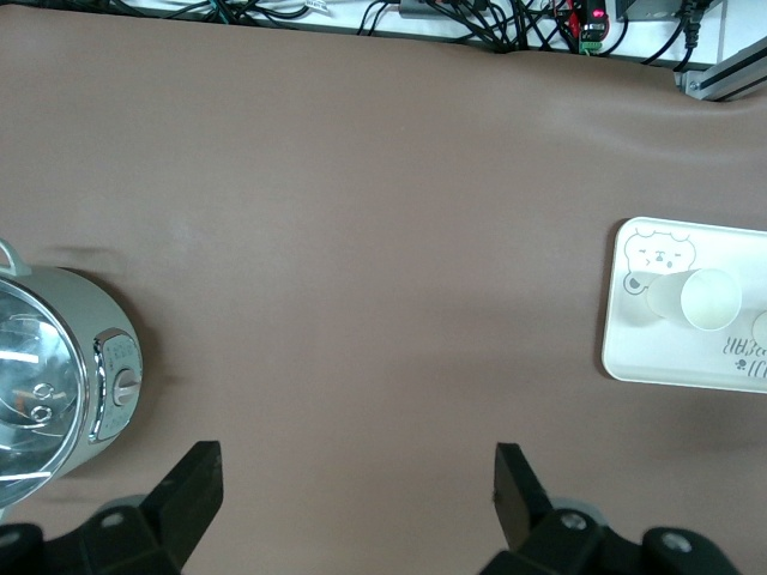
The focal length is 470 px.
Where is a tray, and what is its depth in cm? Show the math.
Pixel: (648, 350)
Endpoints: (683, 384), (697, 224)
Size in pixels = sqrt((697 - 683)^2 + (384 - 224)^2) = 161 px
Physical size: about 22.0 cm
Depth = focal length * physical size / size in pixels = 470 * 22.0 / 161 = 64.2 cm
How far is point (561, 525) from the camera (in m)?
0.105
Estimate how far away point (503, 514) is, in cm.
13.7
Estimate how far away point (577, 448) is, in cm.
63.0
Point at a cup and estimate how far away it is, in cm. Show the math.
Pixel: (699, 298)
Endpoints: (693, 270), (693, 326)
Size in pixels = 326 - 270 = 56 px
Physical size: about 6.7 cm
Depth = focal length * physical size / size in pixels = 470 * 6.7 / 56 = 56.2 cm
